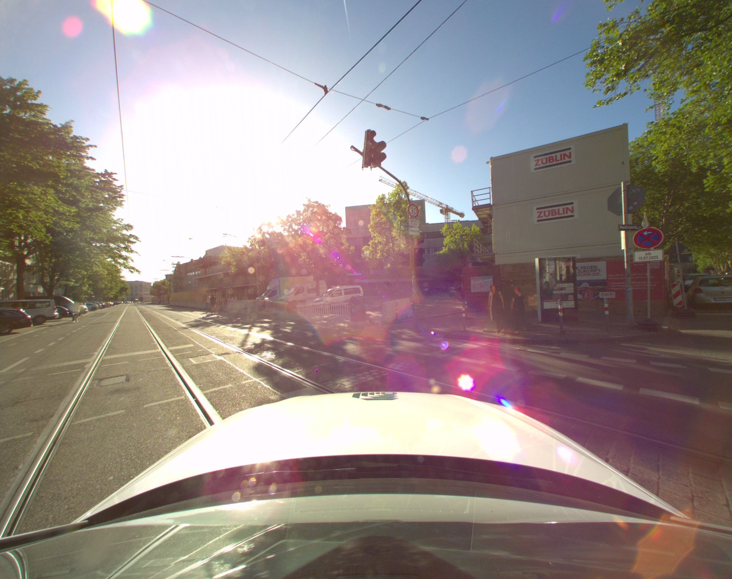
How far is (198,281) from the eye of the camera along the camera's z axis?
66.9 m

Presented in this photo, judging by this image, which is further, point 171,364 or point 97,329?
point 97,329

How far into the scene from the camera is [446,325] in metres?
11.0

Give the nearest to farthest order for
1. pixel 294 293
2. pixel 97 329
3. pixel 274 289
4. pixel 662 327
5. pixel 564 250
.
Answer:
pixel 662 327
pixel 564 250
pixel 97 329
pixel 294 293
pixel 274 289

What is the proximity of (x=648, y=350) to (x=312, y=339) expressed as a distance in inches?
348

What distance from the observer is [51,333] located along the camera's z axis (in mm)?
16476

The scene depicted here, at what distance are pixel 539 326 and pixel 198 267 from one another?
7031 cm

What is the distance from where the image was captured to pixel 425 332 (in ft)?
33.0

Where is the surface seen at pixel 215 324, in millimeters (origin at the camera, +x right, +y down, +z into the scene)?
(-9214, 2161, 16167)

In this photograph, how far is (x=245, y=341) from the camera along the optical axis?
9449mm

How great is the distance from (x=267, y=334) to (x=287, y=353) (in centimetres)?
416

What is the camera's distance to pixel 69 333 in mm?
15855

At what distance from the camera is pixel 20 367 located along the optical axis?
7.34 metres

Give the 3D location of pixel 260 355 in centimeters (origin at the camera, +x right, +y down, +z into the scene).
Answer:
(-291, 176, 719)

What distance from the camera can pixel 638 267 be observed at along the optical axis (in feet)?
37.4

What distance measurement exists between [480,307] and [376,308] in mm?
8139

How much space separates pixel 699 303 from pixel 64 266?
51.4 meters

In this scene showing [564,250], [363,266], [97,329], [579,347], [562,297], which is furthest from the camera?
[363,266]

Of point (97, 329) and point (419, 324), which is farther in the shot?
point (97, 329)

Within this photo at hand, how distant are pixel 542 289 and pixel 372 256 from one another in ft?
94.5

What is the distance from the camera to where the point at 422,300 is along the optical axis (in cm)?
2729

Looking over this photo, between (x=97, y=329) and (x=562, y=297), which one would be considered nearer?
(x=562, y=297)

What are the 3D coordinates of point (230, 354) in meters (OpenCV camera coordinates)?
(-3.82, 1.79, 7.42)
